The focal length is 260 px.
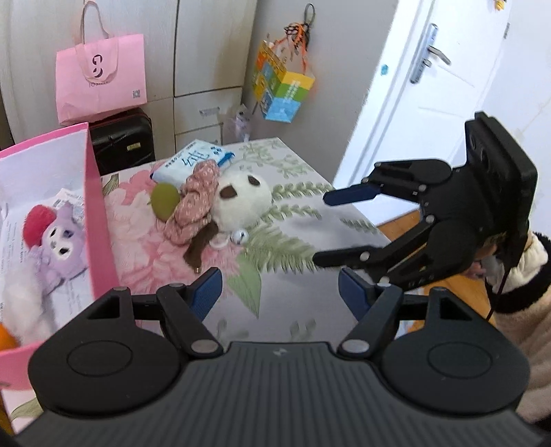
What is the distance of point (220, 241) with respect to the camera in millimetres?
310

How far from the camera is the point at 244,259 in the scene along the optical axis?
11.85 inches

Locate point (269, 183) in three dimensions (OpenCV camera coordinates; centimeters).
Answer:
(-1.2, -4.5, 40.9)

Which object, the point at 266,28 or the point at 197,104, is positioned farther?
the point at 197,104

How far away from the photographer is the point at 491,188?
14.1cm

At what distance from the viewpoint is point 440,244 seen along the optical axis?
0.159 meters

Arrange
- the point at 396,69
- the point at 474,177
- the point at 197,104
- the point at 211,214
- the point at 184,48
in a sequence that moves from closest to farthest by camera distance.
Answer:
the point at 474,177
the point at 211,214
the point at 396,69
the point at 184,48
the point at 197,104

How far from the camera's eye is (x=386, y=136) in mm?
792

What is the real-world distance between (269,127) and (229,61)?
1.170 ft

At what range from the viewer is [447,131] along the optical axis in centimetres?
99.7

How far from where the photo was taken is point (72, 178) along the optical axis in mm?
290

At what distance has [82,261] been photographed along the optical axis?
0.714 feet

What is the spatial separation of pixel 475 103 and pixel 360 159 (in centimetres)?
85.7

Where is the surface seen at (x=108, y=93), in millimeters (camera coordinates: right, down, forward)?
(-529, -371, 611)

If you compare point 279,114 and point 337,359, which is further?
point 279,114

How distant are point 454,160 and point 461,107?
443mm

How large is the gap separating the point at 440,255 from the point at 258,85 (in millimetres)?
886

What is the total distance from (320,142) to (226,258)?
25.36 inches

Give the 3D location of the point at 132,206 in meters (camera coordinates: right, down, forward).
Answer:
(-0.204, -0.008, 0.320)

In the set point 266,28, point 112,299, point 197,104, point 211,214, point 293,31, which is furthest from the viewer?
point 197,104

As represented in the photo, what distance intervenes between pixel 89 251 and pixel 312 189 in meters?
0.342

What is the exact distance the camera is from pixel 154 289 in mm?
247

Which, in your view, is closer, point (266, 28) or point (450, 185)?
point (450, 185)
